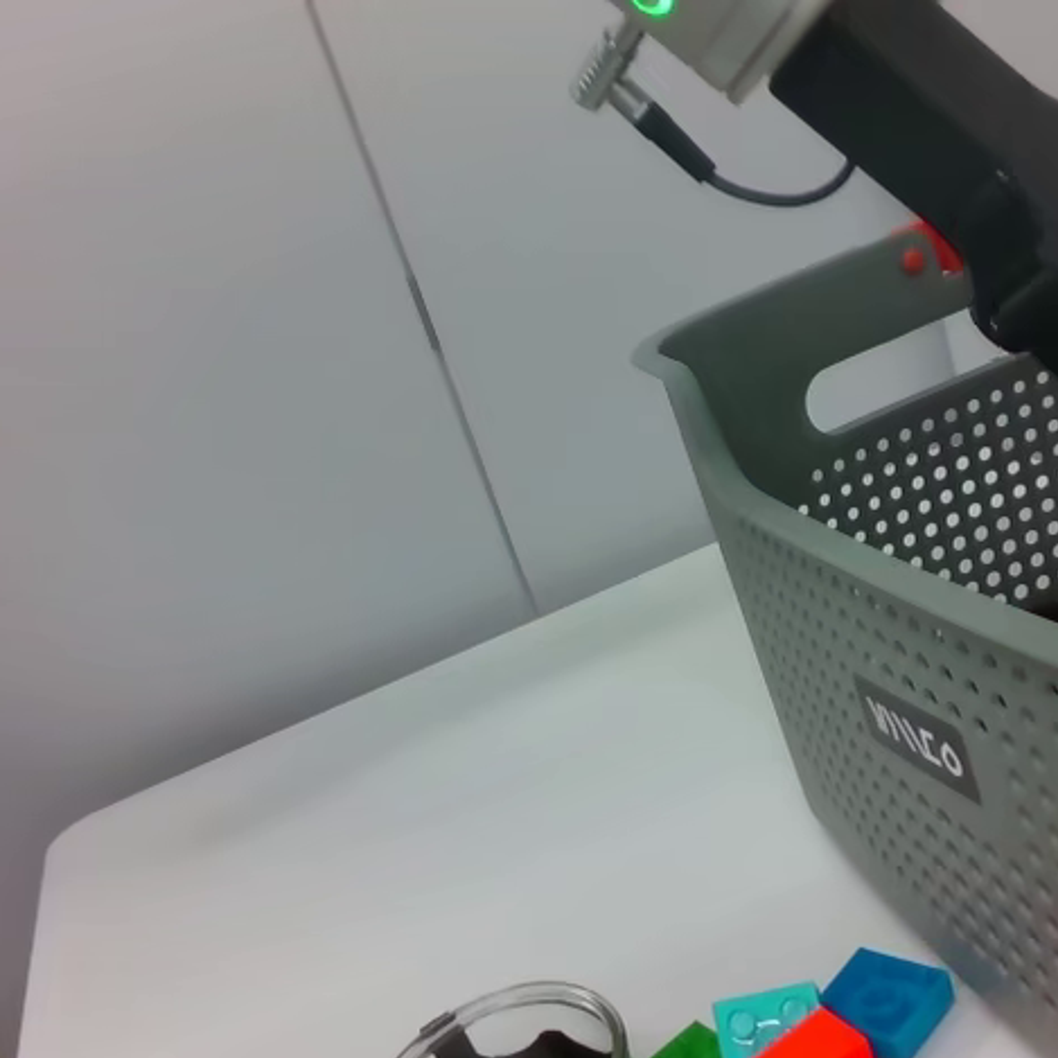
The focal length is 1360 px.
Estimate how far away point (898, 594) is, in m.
0.319
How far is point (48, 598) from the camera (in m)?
0.802
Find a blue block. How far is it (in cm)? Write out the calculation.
Pixel: (889, 998)
Endpoints: (846, 963), (932, 1032)
Span in pixels = √((932 − 846)² + (1032 − 963)²) = 110 px
Real span ≈ 3.2 cm
Distance from the camera = focal length × real span ÷ span in pixels = 1360 × 3.2 ÷ 110 = 39.6 cm
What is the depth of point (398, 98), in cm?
76.4
